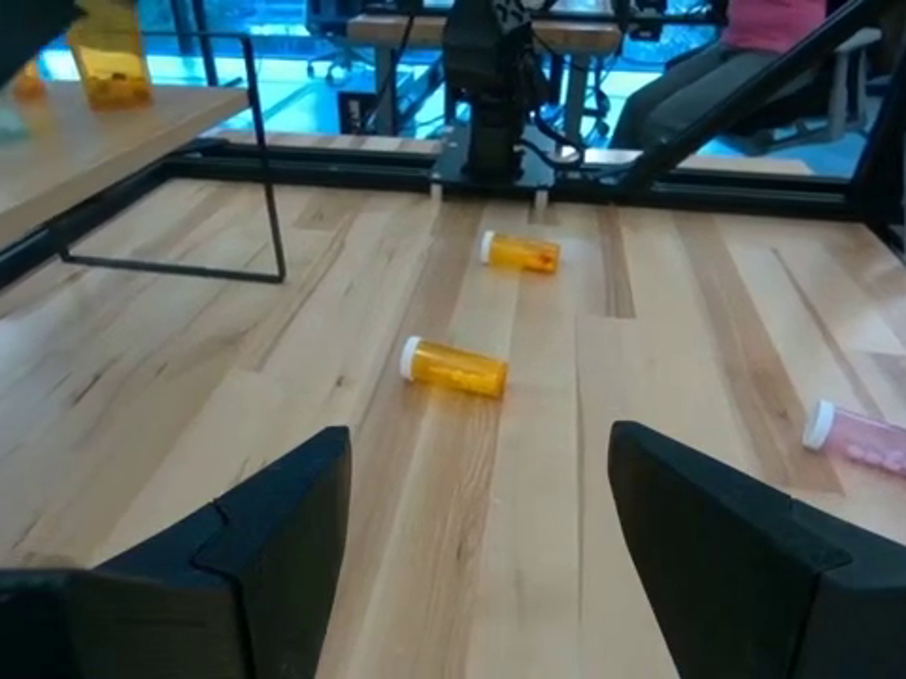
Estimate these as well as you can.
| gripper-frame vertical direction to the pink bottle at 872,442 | down |
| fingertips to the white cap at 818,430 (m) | 0.298 |
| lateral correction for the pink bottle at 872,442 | right |
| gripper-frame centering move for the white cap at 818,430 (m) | right: 0.202, then down: 0.099 |
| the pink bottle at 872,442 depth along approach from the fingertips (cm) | 18.6 |
